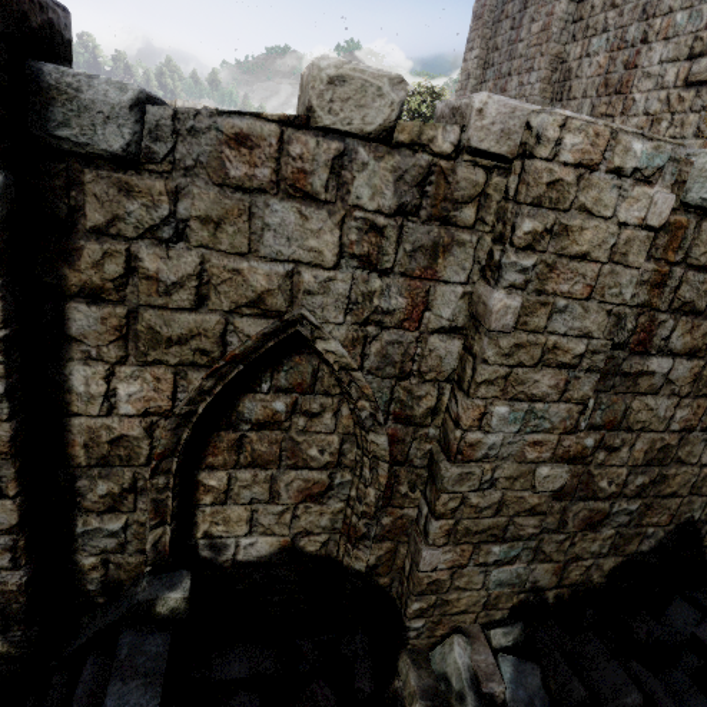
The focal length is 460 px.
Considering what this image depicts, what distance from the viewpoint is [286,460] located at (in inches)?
181

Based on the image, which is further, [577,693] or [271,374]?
[577,693]

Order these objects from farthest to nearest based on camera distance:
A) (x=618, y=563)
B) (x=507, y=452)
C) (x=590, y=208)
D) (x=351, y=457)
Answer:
1. (x=618, y=563)
2. (x=351, y=457)
3. (x=507, y=452)
4. (x=590, y=208)

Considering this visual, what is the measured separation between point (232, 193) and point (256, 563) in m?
3.82

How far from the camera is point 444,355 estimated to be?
13.5 feet

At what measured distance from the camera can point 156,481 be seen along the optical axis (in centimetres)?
409

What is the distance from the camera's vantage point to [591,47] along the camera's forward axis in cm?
1040

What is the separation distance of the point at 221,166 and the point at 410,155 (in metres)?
1.36

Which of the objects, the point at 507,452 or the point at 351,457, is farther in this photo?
the point at 351,457

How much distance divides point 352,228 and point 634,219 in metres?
2.29

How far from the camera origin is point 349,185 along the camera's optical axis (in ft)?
10.9

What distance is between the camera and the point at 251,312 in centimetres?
362

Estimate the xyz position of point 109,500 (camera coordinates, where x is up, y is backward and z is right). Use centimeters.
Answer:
(-122, -409, -204)

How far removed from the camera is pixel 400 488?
468 centimetres

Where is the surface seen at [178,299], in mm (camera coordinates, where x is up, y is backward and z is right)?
(407, -3471, -1292)

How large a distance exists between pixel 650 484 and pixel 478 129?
15.7 ft

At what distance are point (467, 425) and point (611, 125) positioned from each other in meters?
2.65

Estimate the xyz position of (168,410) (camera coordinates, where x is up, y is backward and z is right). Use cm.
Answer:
(-44, -384, -148)

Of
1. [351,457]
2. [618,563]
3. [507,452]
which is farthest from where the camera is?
[618,563]

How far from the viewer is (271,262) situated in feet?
11.4

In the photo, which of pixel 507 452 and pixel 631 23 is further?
pixel 631 23

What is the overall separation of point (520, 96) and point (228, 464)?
13229 millimetres

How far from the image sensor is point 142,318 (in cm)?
348
